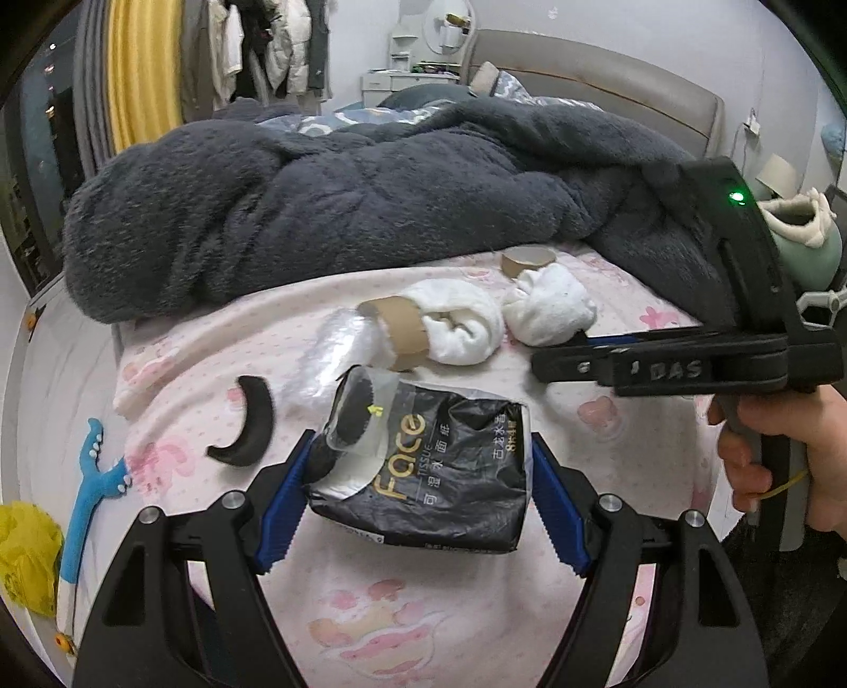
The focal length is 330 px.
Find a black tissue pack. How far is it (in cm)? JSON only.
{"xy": [410, 464], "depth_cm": 9.5}
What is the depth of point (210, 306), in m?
0.218
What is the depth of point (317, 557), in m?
0.119
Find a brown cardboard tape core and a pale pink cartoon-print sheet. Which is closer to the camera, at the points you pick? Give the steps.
Brown cardboard tape core: pixel (401, 316), depth ≈ 17.4 cm
Pale pink cartoon-print sheet: pixel (363, 612), depth ≈ 10.4 cm
Comparison: 10.4 < 17.4
Answer: pale pink cartoon-print sheet
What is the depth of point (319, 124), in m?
0.580
